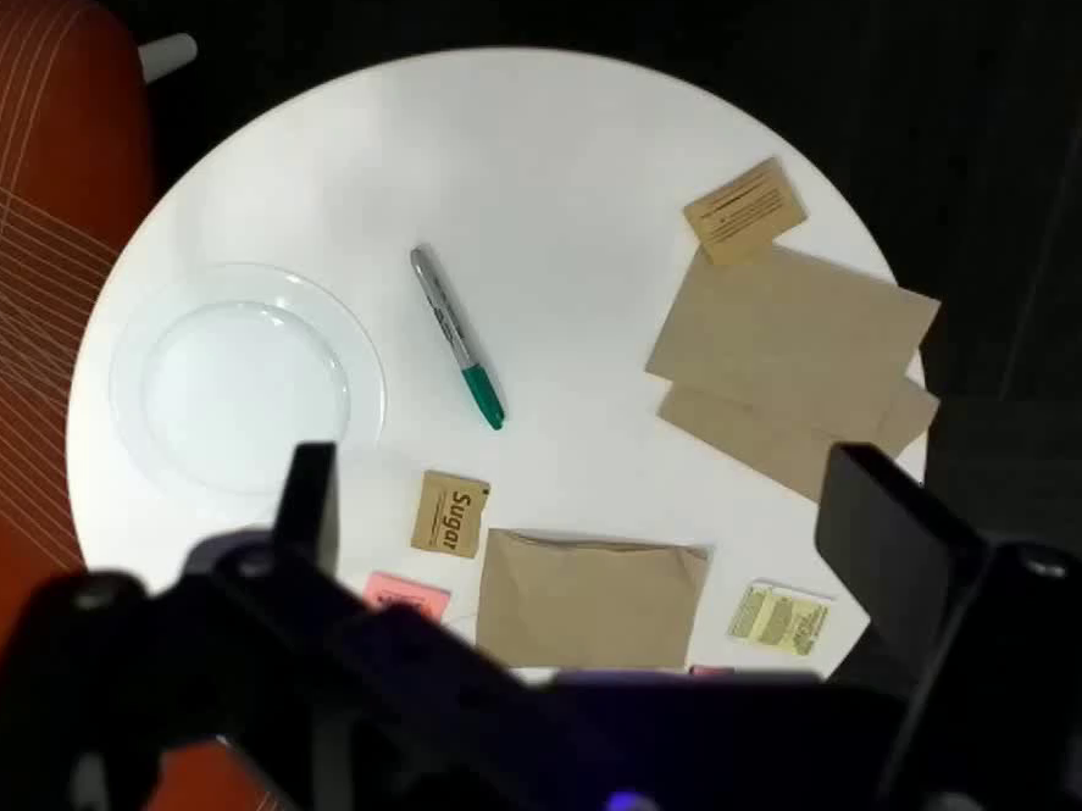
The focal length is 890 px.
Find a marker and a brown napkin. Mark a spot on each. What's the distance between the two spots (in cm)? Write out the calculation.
Marker: pixel (480, 385), depth ≈ 59.7 cm
Brown napkin: pixel (588, 605), depth ≈ 66.5 cm
Offset in the image plane ≈ 18.5 cm
Depth offset = 66.5 - 59.7 = 6.8 cm
Distance = sqrt(offset in the image plane^2 + depth offset^2) = sqrt(18.5^2 + 6.8^2) = 19.7 cm
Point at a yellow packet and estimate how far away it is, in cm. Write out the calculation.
Location: (777, 620)
Edges: (739, 606), (819, 631)
Span in pixels = sqrt((819 - 739)^2 + (631 - 606)^2) = 84 px
Actual span ≈ 6.5 cm
Depth = focal length * actual span / span in pixels = 890 * 6.5 / 84 = 68.9 cm
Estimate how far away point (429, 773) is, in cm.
8.1
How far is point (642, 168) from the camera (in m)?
0.56
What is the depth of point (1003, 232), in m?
1.29
